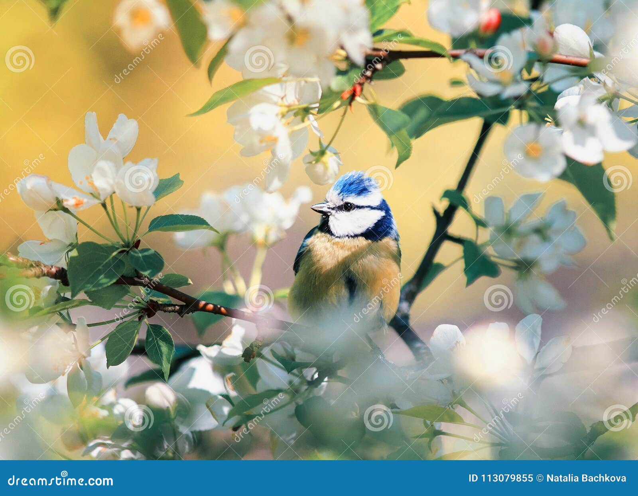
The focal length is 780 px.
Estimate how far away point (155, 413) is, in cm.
38.6
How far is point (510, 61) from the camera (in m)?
0.332
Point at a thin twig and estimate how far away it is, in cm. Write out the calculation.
Location: (432, 254)
Edges: (403, 338), (483, 120)
Size in pixels = √((483 - 403)² + (338 - 120)²) = 232 px
Actual size ≈ 12.4 cm
Distance = focal length × actual size / size in pixels = 780 × 12.4 / 232 = 41.7 cm
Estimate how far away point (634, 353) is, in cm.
38.3
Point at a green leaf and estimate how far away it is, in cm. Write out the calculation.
Location: (443, 111)
Edges: (402, 111), (508, 106)
Size in pixels = √((508 - 402)² + (111 - 106)²) = 106 px
Actual size ≈ 4.9 cm
Distance = focal length × actual size / size in pixels = 780 × 4.9 / 106 = 36.1 cm
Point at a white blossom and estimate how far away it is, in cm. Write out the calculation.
Location: (533, 245)
Edges: (520, 197), (552, 309)
Size in pixels = √((552 - 520)² + (309 - 197)²) = 116 px
Actual size ≈ 5.5 cm
Distance = focal length × actual size / size in pixels = 780 × 5.5 / 116 = 37.0 cm
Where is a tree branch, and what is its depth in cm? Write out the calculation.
Location: (164, 289)
Edges: (6, 256), (307, 330)
Size in pixels = √((307 - 6)² + (330 - 256)²) = 310 px
Actual size ≈ 13.8 cm
Distance = focal length × actual size / size in pixels = 780 × 13.8 / 310 = 34.7 cm
